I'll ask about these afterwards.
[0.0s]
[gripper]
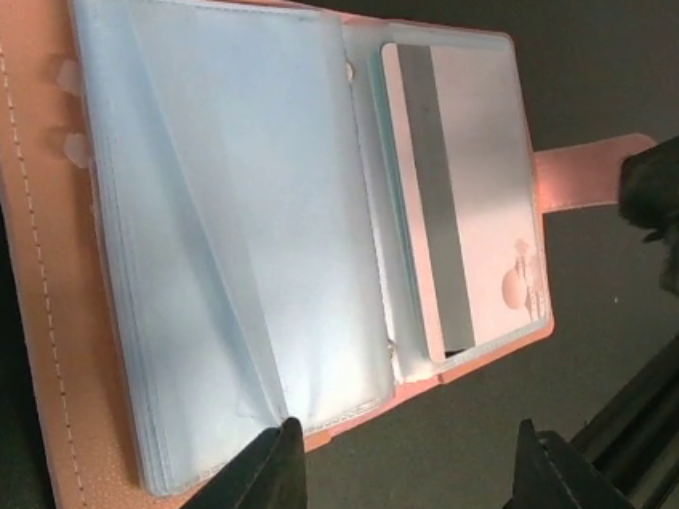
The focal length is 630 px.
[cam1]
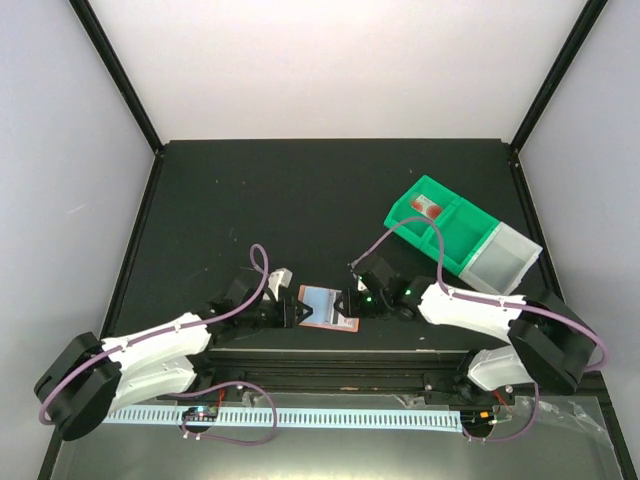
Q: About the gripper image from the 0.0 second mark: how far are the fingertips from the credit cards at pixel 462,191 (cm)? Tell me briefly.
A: About 9.9 centimetres.
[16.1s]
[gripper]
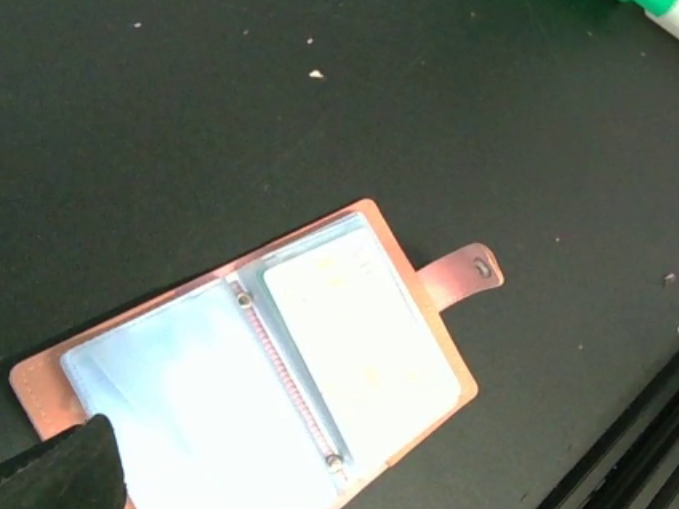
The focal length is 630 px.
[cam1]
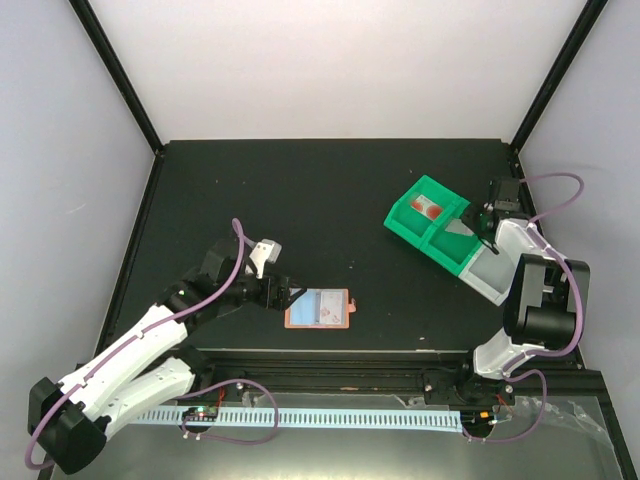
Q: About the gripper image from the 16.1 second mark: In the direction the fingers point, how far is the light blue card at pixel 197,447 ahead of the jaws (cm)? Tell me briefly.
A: The light blue card at pixel 197,447: 9.3 centimetres.
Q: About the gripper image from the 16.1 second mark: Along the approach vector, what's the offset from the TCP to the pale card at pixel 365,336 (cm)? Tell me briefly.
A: Roughly 14.8 centimetres ahead of the tips.
